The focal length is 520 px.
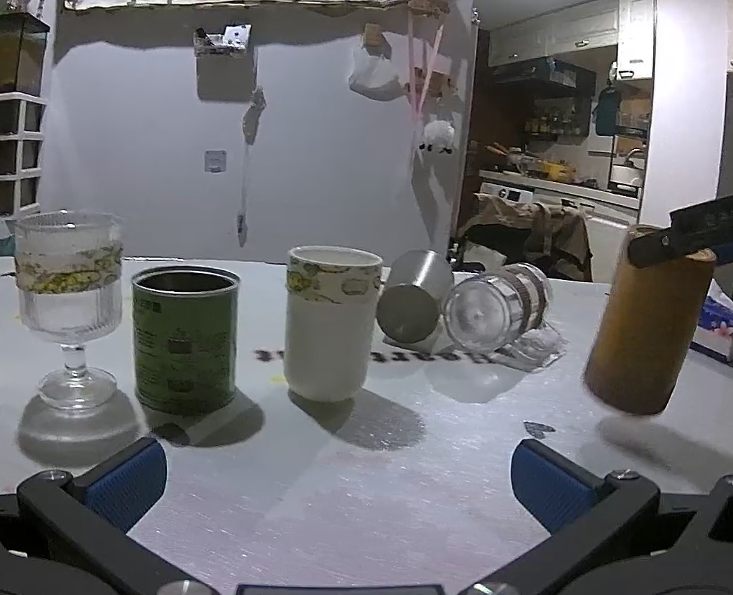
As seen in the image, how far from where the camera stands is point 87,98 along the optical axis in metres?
1.120

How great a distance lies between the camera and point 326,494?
0.859ft

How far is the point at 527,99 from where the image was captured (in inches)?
137.93

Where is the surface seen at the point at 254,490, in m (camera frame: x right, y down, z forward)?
(-0.058, 0.101, 0.257)

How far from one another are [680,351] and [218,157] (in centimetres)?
118.1

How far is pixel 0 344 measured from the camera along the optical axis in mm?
376

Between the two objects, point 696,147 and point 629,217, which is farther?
point 629,217

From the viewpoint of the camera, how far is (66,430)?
27.6 cm

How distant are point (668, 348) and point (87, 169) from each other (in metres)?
1.306

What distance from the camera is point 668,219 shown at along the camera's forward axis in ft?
6.148

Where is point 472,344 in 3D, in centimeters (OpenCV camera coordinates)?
(10.1, 4.5, 49.2)

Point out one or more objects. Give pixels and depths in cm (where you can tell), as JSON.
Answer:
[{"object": "green tin", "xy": [184, 339], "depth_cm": 30.9}, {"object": "brown bamboo cup", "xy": [649, 329], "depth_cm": 30.7}, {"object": "stemmed glass", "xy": [71, 301]}, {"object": "clear glass jar", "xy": [495, 304]}, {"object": "table", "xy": [340, 511], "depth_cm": 25.0}, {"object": "white cup", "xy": [331, 322], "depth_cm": 33.9}]

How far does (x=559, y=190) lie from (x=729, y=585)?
287.0 centimetres

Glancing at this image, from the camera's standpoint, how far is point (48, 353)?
37.7cm

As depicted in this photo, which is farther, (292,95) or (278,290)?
(292,95)

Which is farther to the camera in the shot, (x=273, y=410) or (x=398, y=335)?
(x=398, y=335)

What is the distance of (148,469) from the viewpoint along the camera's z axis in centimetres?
12.0

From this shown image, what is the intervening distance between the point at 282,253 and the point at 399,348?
3.032 feet
